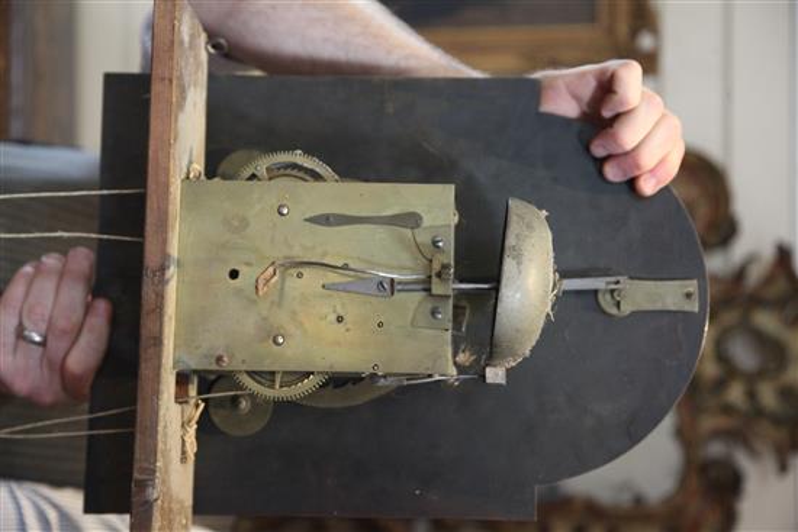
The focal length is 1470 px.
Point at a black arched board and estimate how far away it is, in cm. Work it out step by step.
Location: (463, 421)
Edges: (446, 516), (485, 81)
Span in pixels = sqrt((485 - 446)^2 + (516 - 81)^2) = 437 px
Physical span ≈ 30.5 cm
Depth = focal length * physical span / span in pixels = 1470 * 30.5 / 437 = 102.6 cm
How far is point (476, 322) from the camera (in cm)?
99.1
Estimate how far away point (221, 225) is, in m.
0.895
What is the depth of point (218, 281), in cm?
88.9
